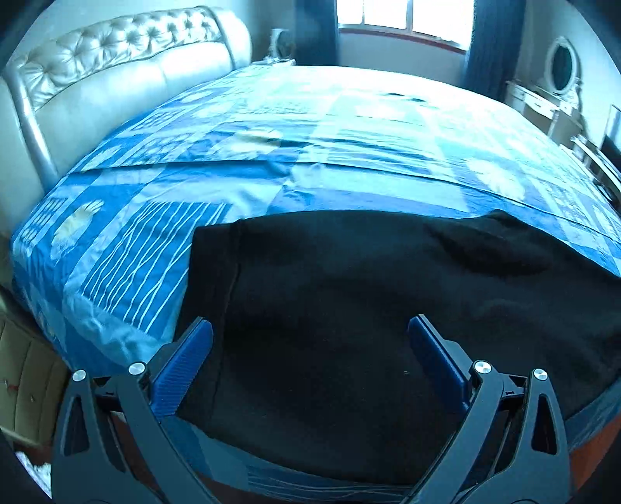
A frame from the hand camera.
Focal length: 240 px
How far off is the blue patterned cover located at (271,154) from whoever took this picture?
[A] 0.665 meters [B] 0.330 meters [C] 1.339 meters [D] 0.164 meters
B
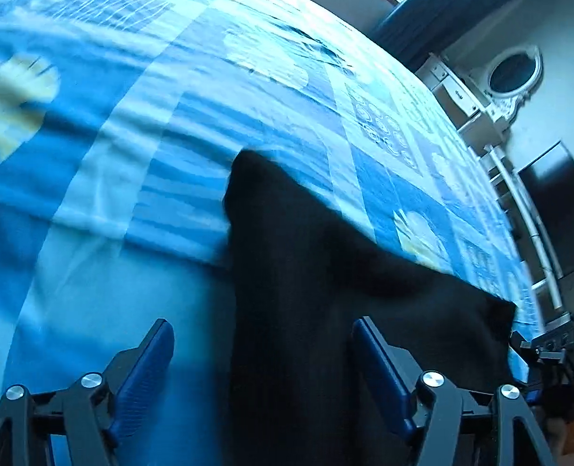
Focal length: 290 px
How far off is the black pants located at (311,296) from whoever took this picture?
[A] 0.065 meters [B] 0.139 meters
B
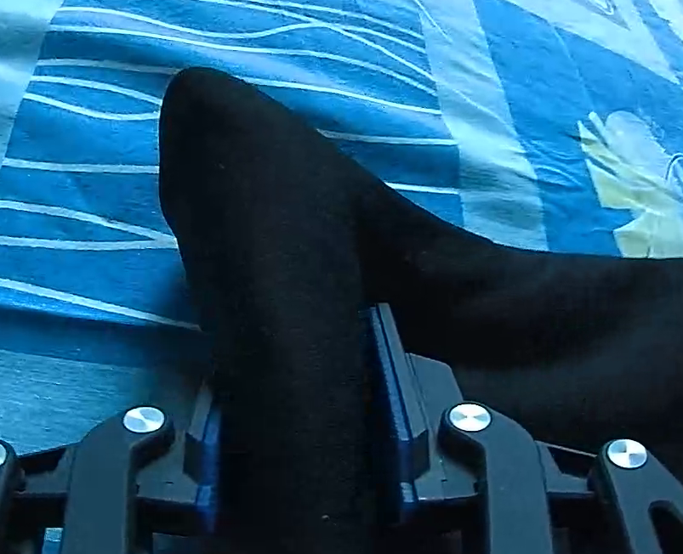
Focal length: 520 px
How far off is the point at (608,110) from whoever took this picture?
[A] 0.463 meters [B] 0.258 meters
B
